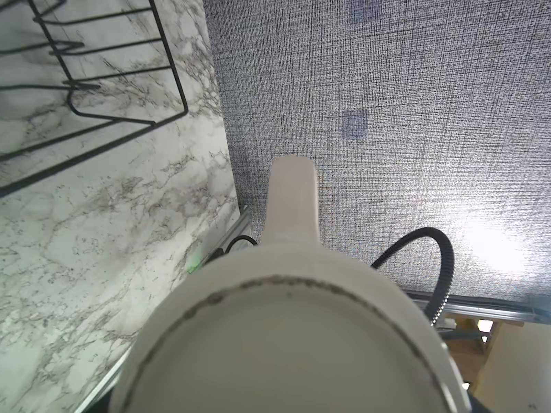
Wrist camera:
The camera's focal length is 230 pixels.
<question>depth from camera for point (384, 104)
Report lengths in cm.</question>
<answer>56 centimetres</answer>
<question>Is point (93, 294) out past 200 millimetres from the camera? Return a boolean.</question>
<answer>true</answer>
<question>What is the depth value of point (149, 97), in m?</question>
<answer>0.39 metres</answer>
